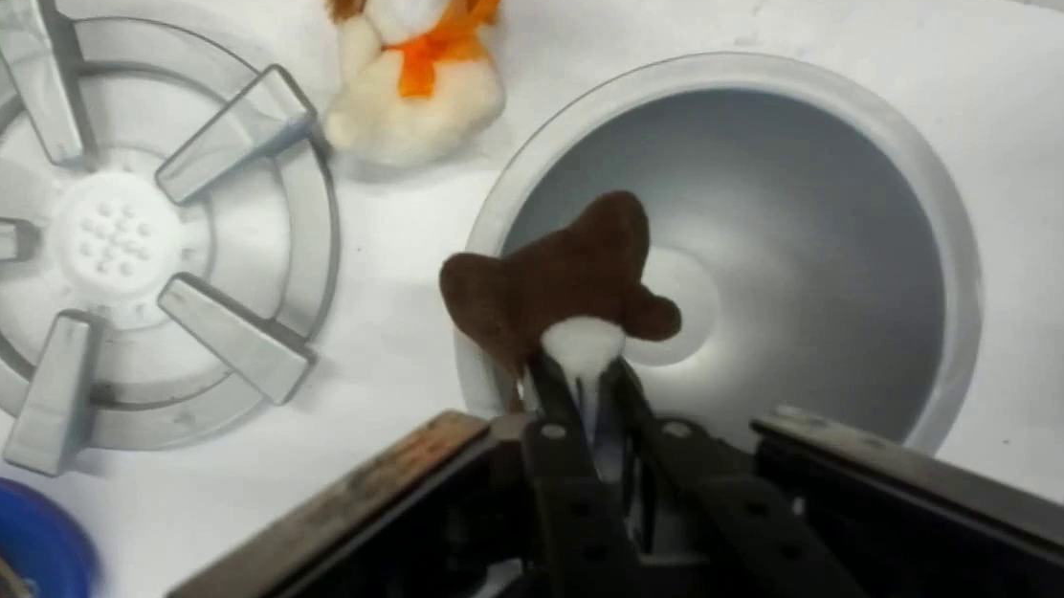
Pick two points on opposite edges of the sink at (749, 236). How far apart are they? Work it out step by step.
Real size ≈ 14.8 cm
Edges: (582, 95), (958, 412)
Size in pixels = sqrt((958 - 582)^2 + (412 - 95)^2) = 492 px
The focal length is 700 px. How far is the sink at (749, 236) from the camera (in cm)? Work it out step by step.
Distance = focal length * real size / size in pixels = 700 * 14.8 / 492 = 21.1 cm
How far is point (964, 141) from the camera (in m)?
0.22
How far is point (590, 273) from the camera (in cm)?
17.4
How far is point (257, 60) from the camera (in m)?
0.23
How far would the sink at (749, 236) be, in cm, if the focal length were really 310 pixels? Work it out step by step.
Distance = focal length * real size / size in pixels = 310 * 14.8 / 492 = 9.3 cm
